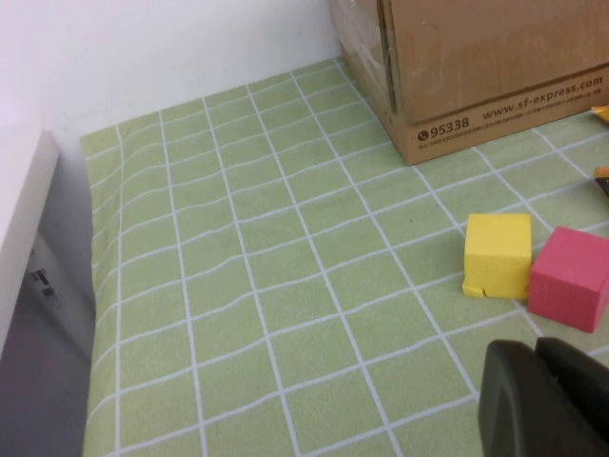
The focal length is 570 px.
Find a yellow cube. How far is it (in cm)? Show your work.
Location: (498, 238)
Opposite edges: (496, 296), (500, 214)
Size in pixels = √((500 - 496)² + (296 - 214)²) = 82 px
Real size ≈ 5.1 cm
Depth = focal length × real size / size in pixels = 570 × 5.1 / 82 = 35.5 cm
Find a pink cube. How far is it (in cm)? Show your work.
Location: (569, 271)
Opposite edges: (559, 321), (584, 234)
Size in pixels = √((584 - 559)² + (321 - 234)²) = 91 px
Real size ≈ 5.2 cm
Depth = focal length × real size / size in pixels = 570 × 5.2 / 91 = 32.6 cm
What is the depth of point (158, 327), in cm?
40.5
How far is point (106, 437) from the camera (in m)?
0.350
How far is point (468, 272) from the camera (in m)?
0.353
